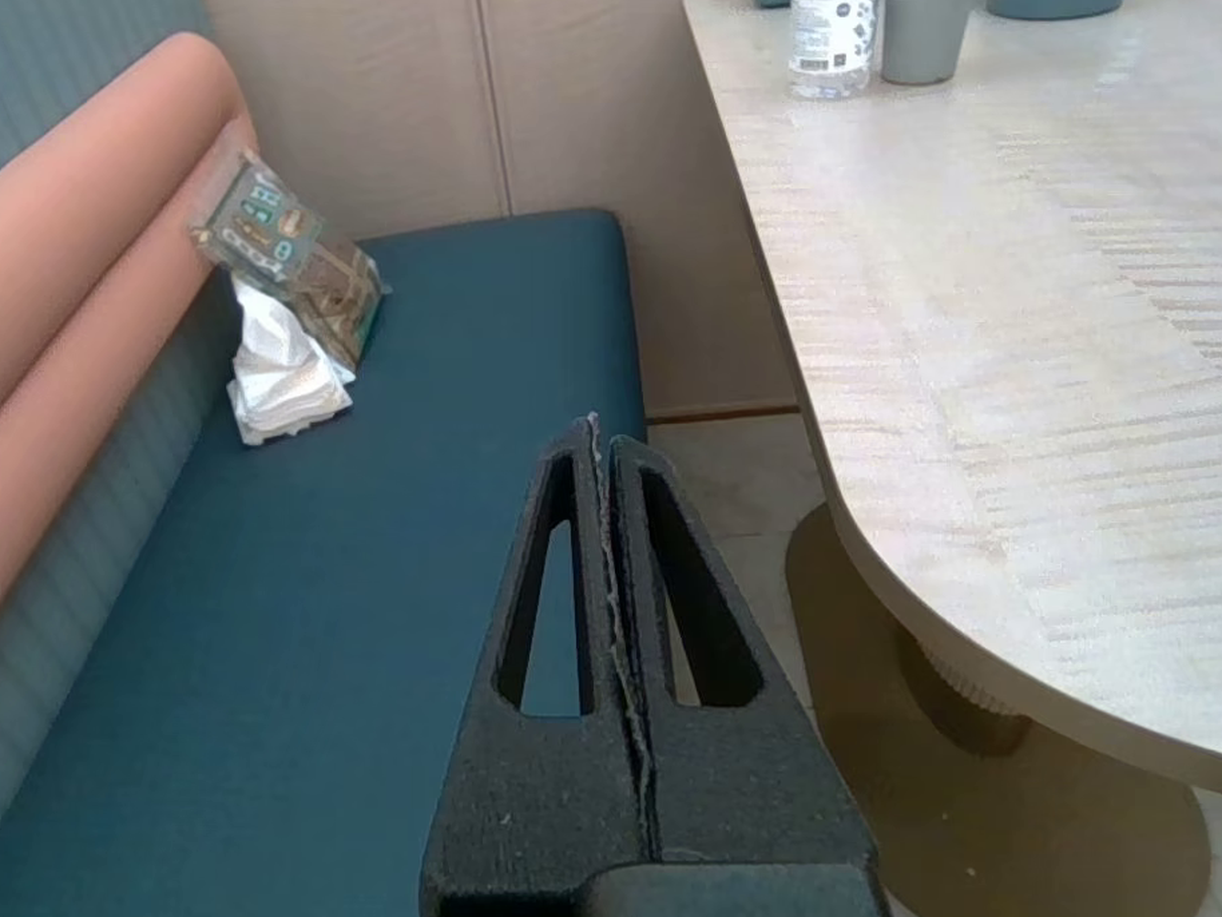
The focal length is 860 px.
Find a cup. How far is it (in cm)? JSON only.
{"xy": [933, 54], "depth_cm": 73.5}
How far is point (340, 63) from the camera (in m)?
1.320
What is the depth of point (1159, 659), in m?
0.296
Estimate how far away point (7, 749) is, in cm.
71.1
